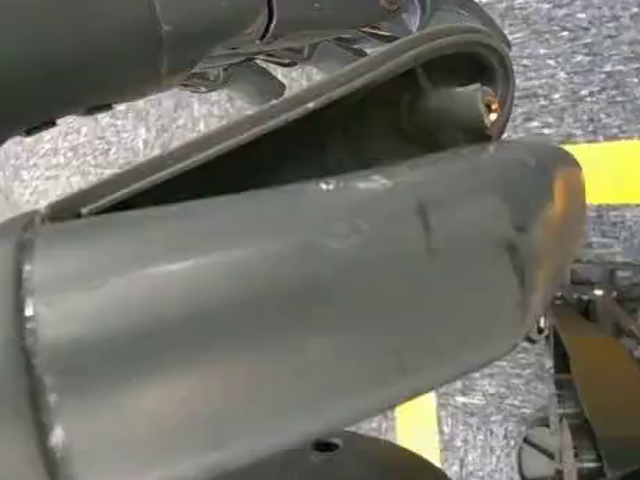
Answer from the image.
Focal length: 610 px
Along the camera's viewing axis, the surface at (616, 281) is 0.564 m out.
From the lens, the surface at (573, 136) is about 0.570 m away.
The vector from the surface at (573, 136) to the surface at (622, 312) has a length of 0.171 m.
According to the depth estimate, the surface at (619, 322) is 0.522 m from the camera.
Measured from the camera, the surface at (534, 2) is 0.570 m away.
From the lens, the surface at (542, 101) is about 0.582 m away.
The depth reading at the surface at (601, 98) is 0.548 m.
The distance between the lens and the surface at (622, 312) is 0.525 m.
